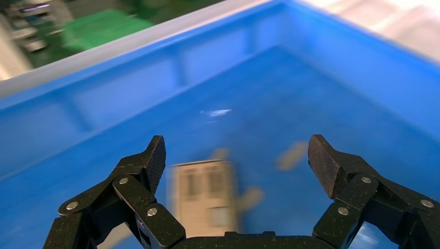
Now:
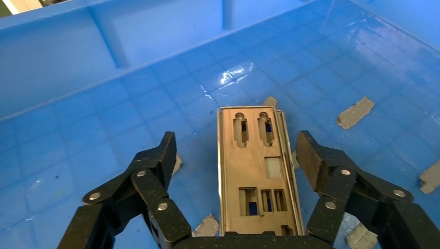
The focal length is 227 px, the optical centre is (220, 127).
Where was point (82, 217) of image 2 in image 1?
on the gripper
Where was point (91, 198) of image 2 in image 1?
on the gripper
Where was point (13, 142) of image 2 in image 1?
out of view
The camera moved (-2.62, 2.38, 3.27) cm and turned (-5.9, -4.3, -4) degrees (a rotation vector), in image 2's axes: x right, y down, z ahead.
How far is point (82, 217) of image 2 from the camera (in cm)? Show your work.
Match in image 1: it moves with the camera, so can't triangulate
Depth by eye: about 8.7 cm
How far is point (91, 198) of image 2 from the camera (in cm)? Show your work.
Match in image 1: it moves with the camera, so can't triangulate
Depth by eye: about 9.8 cm
